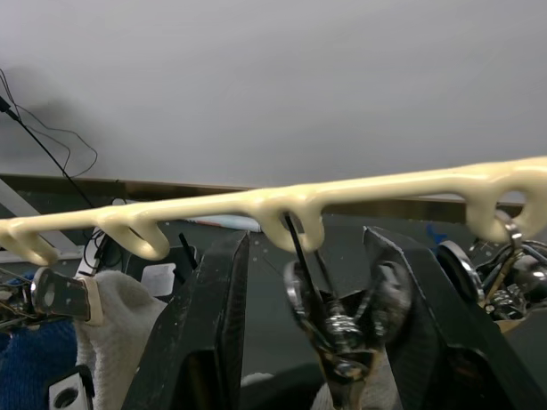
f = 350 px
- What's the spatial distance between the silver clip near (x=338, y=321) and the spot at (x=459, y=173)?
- Roughly 46 mm
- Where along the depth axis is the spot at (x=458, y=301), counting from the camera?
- Roughly 66 mm
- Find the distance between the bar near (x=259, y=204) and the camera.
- Roughly 96 mm
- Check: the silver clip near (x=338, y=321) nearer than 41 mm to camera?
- No
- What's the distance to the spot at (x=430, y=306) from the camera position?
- Roughly 65 mm
